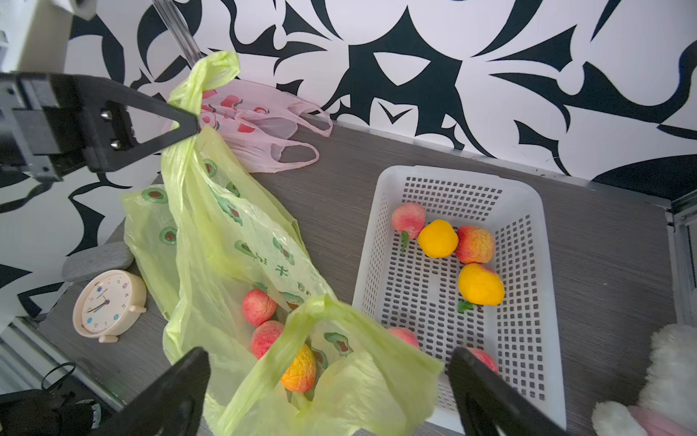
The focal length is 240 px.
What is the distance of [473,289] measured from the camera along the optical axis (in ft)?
1.285

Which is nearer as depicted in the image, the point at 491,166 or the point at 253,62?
the point at 491,166

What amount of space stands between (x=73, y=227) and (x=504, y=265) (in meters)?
0.944

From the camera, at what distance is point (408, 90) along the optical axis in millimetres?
534

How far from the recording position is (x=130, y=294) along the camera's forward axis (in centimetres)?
49.5

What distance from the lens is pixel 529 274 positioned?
14.37 inches

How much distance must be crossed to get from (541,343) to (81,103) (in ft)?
1.729

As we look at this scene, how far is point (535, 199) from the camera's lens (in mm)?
390

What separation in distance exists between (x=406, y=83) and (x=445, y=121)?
0.120m

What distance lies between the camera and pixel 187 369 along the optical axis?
3.04 inches

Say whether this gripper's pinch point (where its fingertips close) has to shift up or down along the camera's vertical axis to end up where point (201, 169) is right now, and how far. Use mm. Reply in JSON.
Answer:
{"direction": "up", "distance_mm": 98}

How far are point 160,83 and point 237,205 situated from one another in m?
0.660

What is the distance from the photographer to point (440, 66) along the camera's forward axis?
472 millimetres

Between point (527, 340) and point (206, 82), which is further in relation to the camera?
point (527, 340)

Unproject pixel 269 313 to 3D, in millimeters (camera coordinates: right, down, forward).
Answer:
(-108, 142, 397)

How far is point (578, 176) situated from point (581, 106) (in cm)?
15.8

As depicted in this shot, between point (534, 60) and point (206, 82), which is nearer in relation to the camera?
point (206, 82)

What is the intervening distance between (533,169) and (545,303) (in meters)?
0.337

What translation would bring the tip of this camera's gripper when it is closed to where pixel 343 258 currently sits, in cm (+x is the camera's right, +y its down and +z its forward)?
(1.5, 2.2, 40.4)

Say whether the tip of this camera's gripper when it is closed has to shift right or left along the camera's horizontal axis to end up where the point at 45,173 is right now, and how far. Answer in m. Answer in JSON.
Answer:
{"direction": "left", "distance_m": 0.205}

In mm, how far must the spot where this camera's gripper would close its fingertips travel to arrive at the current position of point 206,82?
226

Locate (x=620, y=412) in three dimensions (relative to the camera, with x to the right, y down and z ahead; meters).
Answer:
(0.349, 0.220, 0.299)

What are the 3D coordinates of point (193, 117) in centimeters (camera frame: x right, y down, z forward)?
(-12.7, -8.5, 21.7)

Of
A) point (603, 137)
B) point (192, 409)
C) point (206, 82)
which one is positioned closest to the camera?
point (192, 409)

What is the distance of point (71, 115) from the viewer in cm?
17.9

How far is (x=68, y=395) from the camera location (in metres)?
0.446

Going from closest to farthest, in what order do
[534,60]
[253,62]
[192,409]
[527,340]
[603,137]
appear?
[192,409], [527,340], [534,60], [603,137], [253,62]
